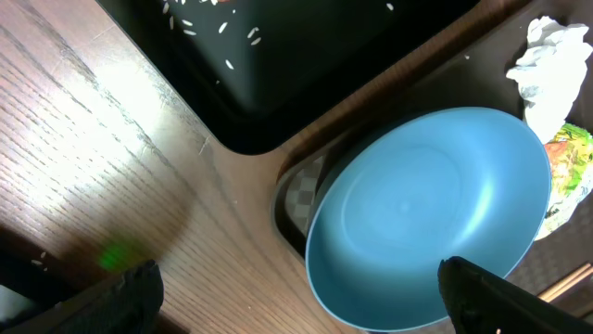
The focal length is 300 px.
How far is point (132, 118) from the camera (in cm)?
19.6
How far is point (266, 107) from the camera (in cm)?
20.8
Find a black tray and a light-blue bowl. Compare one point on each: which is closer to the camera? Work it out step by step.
Black tray: pixel (332, 42), depth ~ 20.0 cm
Light-blue bowl: pixel (437, 196), depth ~ 27.1 cm
Comparison: 20.0 < 27.1
Answer: black tray
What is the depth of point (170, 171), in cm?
21.6
